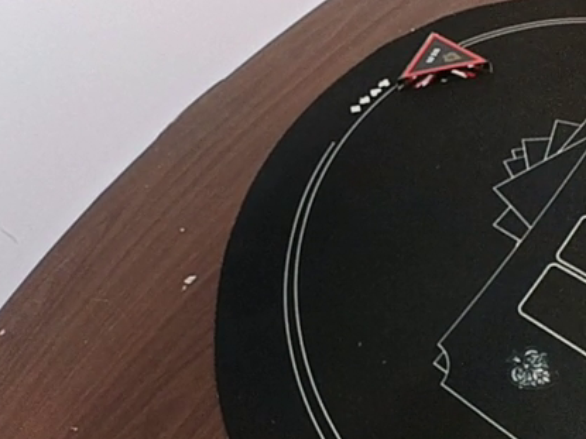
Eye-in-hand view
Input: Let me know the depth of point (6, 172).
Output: About 14.5 in.
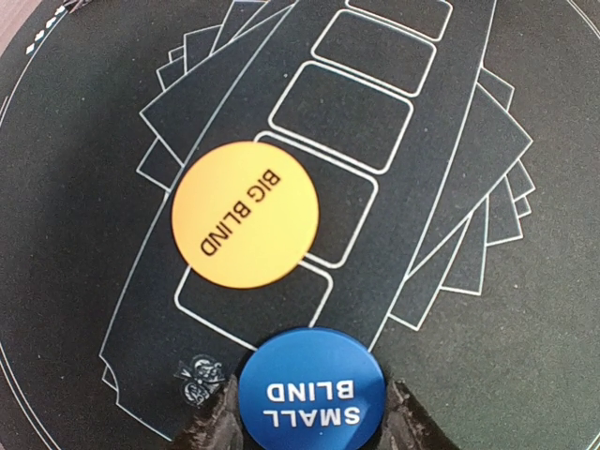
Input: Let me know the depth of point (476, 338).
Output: About 3.8 in.
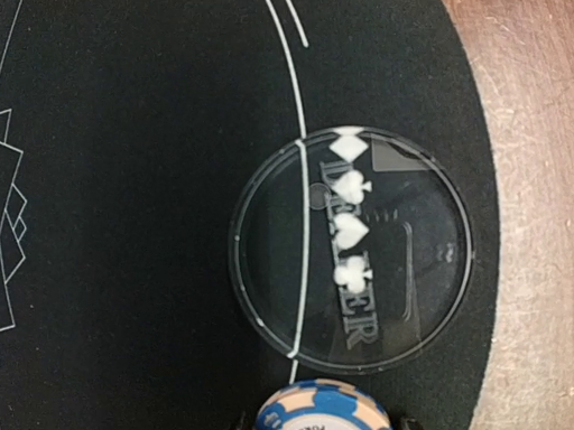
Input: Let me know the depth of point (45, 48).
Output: About 5.2 in.
